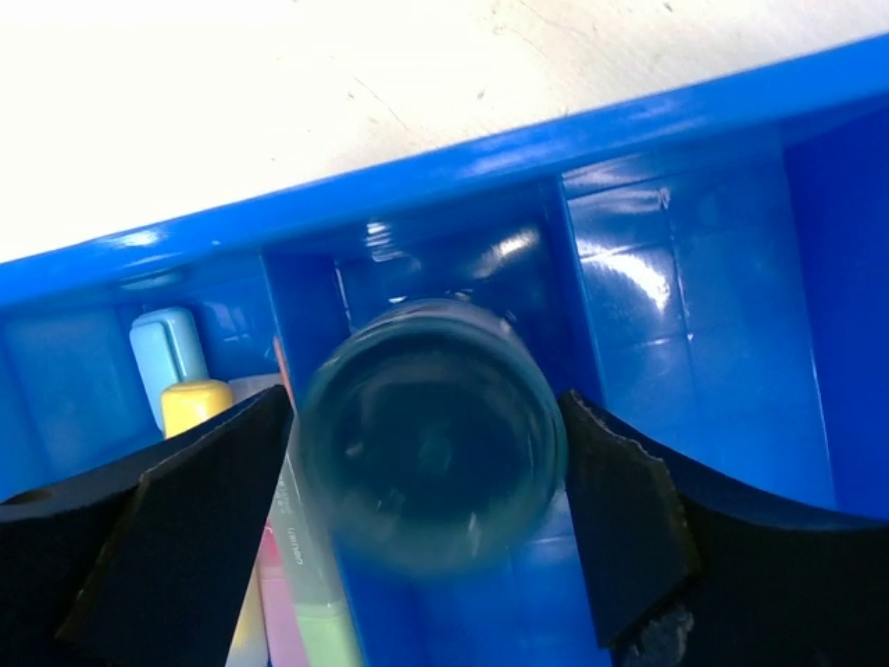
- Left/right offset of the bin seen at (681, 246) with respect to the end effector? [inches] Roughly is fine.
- Best guess: 3 in to the right.
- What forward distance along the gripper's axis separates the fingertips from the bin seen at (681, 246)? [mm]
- Looks like 63 mm.
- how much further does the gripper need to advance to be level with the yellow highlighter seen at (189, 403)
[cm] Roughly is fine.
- 2 cm or so.
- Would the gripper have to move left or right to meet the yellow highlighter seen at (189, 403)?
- I'm going with left.
